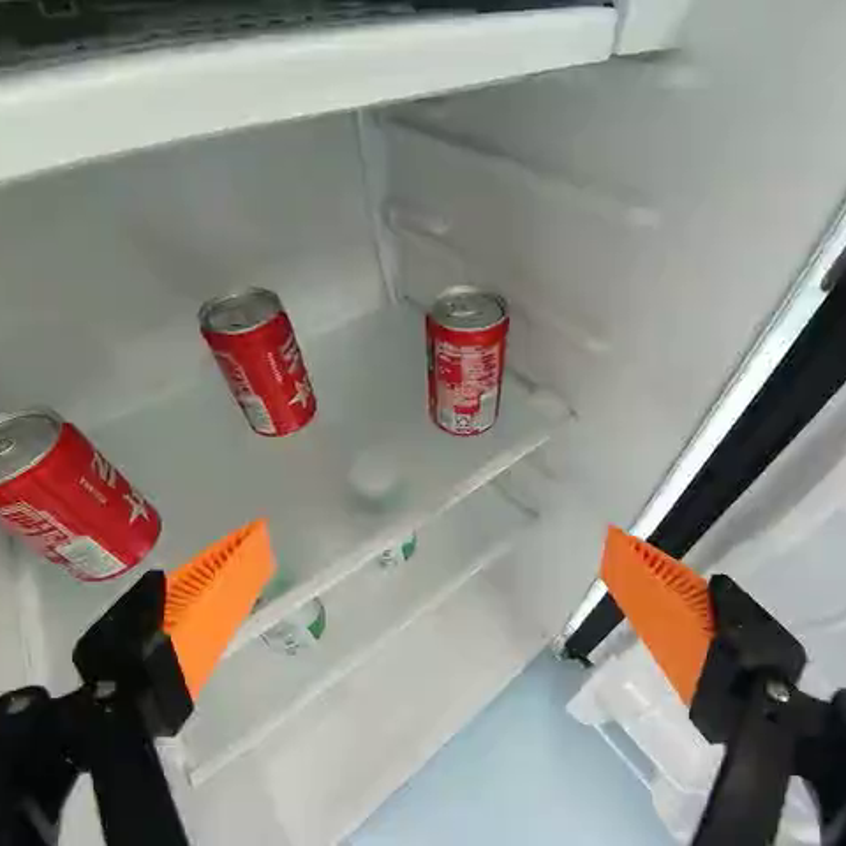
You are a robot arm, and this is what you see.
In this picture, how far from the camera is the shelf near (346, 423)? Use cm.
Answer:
35.7 cm
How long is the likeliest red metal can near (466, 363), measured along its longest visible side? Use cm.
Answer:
11.1 cm
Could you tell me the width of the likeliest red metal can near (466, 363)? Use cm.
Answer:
5.4 cm
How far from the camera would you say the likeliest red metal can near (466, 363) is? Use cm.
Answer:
28.2 cm
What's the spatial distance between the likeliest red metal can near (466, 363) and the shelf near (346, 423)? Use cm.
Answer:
12.9 cm
